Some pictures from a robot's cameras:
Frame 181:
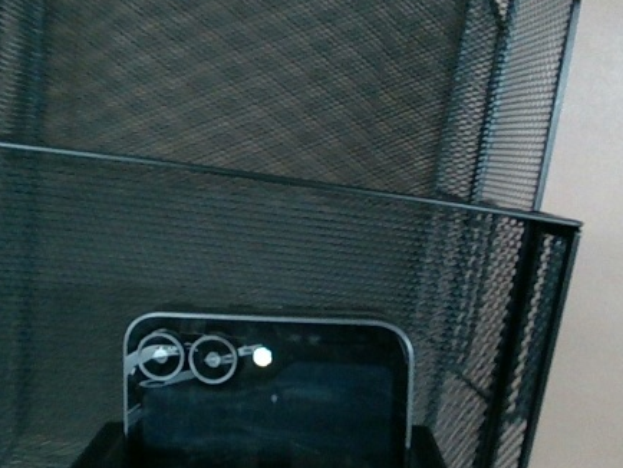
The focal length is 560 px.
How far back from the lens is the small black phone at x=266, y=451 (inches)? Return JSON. {"result_in": 5.3}
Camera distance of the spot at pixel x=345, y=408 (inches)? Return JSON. {"result_in": 5.3}
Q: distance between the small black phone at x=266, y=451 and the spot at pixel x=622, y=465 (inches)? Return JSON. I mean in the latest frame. {"result_in": 14.8}
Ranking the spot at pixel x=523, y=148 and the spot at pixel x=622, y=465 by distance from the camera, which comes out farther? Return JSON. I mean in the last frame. {"result": "spot at pixel x=622, y=465"}
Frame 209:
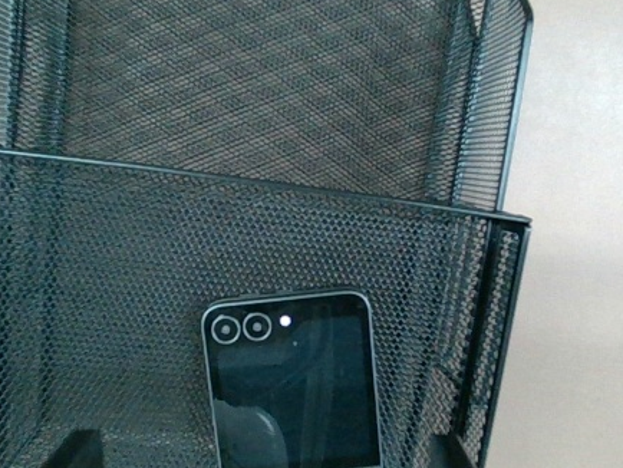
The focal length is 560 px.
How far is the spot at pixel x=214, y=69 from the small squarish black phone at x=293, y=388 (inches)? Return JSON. {"result_in": 8.2}
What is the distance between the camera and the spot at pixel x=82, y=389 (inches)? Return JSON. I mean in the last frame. {"result_in": 14.0}
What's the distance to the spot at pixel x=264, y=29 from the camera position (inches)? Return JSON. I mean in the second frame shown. {"result_in": 13.6}
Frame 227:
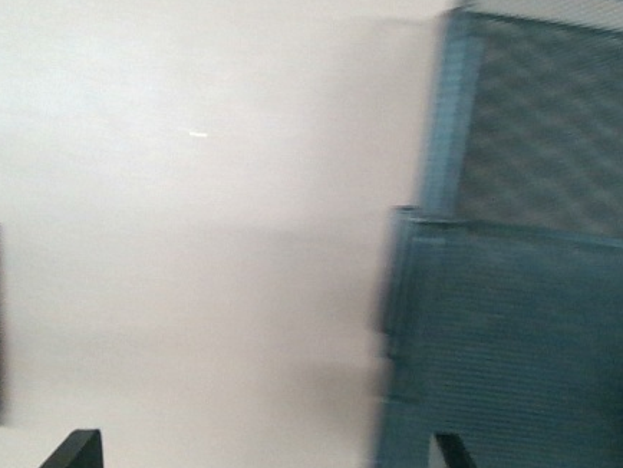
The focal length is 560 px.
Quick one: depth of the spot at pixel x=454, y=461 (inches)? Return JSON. {"result_in": 5.1}
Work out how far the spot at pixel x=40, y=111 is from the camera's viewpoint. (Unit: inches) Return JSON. {"result_in": 15.7}
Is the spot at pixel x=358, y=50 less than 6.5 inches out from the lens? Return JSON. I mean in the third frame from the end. {"result": false}
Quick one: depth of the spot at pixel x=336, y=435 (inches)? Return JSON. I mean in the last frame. {"result_in": 15.9}
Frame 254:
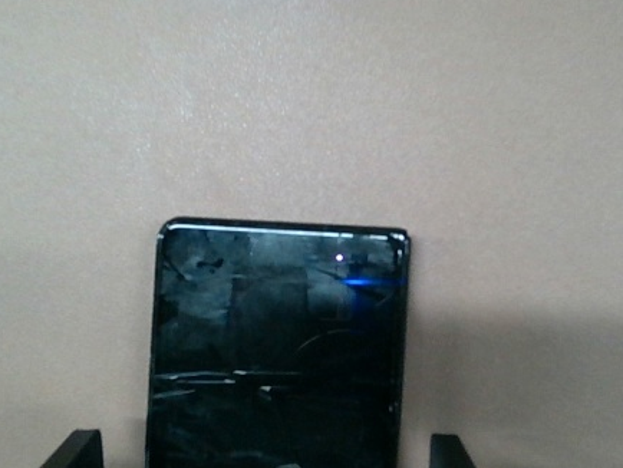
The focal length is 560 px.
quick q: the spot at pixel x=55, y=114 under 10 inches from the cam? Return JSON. {"result": true}
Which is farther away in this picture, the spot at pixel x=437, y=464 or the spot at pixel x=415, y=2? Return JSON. {"result": "spot at pixel x=415, y=2"}
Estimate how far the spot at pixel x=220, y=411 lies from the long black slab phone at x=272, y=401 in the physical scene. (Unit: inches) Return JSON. {"result_in": 0.6}
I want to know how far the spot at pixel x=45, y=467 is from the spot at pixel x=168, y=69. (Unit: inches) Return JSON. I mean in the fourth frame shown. {"result_in": 4.5}
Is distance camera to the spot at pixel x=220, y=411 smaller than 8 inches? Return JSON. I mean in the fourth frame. {"result": true}
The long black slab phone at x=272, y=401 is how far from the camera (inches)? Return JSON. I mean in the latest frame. {"result_in": 6.0}
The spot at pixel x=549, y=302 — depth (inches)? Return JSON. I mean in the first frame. {"result_in": 8.6}
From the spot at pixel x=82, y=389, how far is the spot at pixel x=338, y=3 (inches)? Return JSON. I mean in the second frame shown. {"result_in": 11.6}
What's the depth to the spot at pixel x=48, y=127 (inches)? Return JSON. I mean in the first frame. {"result_in": 12.2}
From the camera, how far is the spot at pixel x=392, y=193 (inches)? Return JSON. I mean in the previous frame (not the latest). {"result_in": 15.3}
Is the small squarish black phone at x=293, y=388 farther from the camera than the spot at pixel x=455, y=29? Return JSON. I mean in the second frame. {"result": false}
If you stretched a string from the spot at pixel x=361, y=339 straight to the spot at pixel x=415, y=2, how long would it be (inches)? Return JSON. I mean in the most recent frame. {"result_in": 3.8}
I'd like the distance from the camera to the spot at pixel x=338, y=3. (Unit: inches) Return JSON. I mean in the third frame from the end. {"result_in": 13.7}
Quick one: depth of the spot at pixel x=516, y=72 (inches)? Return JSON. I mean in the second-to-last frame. {"result_in": 14.7}
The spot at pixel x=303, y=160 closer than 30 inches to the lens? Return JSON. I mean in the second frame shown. {"result": true}
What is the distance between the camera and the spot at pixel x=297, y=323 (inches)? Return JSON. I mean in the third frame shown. {"result_in": 15.7}
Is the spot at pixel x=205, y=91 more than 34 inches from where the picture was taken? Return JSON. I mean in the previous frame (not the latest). {"result": false}
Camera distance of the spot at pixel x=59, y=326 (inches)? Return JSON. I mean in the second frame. {"result_in": 13.8}
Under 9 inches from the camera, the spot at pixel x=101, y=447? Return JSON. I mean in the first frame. {"result": true}
